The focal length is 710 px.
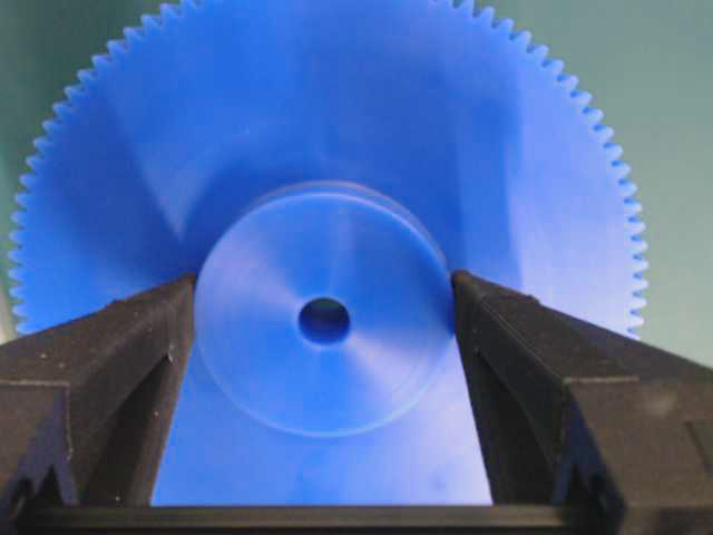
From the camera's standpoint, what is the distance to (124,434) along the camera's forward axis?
0.405 ft
